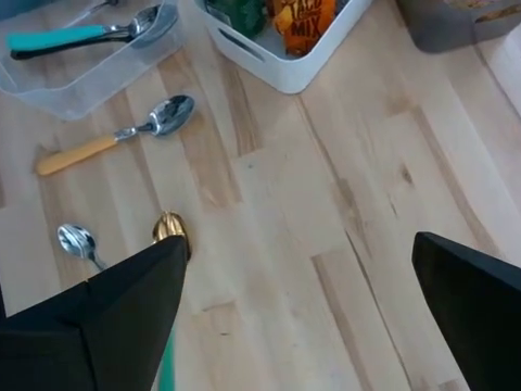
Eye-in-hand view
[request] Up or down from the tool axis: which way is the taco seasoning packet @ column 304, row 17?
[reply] Up
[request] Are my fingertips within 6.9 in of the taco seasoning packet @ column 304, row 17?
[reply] No
